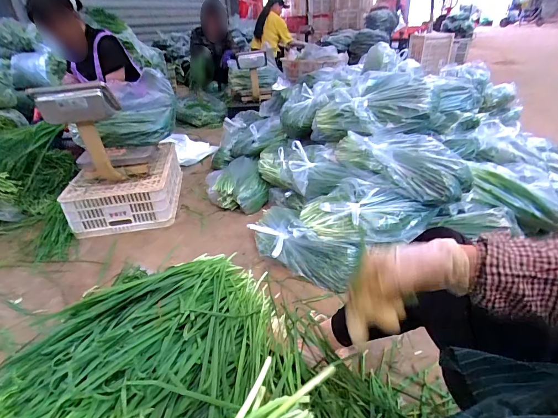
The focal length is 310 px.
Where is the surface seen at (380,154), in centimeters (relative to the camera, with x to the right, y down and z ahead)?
(35.8, -19.4, 110.3)

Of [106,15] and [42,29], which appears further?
[106,15]

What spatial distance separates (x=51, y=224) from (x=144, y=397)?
1.260 meters

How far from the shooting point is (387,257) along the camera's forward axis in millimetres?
364

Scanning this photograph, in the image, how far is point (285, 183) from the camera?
4.557ft

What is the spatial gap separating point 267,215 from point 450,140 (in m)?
0.746

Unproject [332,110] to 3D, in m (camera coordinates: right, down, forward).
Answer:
(0.215, -0.398, 1.262)

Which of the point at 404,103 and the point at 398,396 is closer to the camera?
the point at 398,396

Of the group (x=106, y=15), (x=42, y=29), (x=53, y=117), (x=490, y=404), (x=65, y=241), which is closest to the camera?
(x=490, y=404)

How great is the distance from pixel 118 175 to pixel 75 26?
761 millimetres

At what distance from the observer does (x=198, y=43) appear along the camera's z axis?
242.2cm

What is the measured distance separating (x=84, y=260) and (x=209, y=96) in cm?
182.9

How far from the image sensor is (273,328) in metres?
0.788

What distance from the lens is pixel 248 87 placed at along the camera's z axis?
2492mm

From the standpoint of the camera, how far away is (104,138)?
1344 millimetres

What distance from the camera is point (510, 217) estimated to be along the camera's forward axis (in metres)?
0.992

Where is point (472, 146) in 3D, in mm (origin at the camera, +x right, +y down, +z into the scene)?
(713, -229, 1154)

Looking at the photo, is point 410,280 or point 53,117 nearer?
point 410,280

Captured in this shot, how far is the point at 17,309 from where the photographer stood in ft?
3.232

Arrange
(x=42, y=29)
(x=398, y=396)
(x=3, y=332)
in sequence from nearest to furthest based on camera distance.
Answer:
(x=398, y=396) → (x=3, y=332) → (x=42, y=29)

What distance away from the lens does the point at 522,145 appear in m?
1.189

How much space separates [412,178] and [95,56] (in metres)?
1.584

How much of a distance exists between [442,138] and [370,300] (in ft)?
3.402
